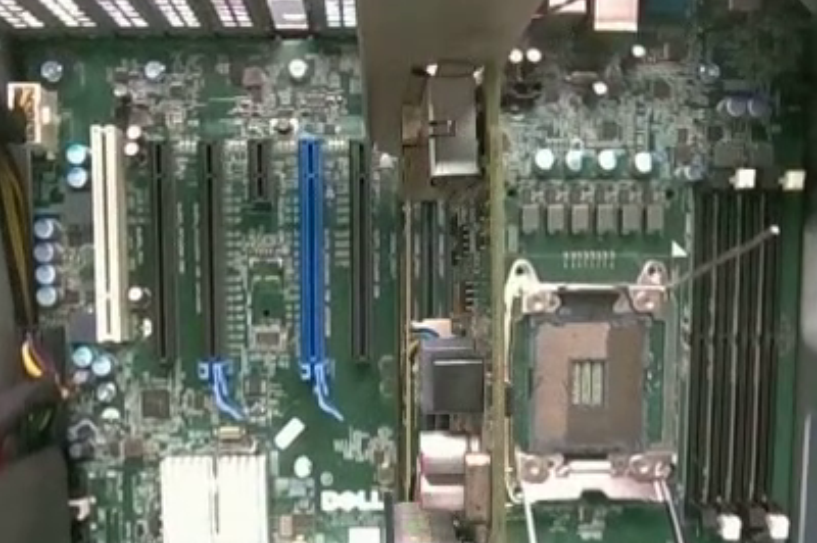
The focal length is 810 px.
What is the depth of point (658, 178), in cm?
33.7
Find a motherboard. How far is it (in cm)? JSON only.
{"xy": [246, 288], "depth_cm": 33.6}
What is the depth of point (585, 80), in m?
0.33
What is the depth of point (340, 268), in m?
0.34
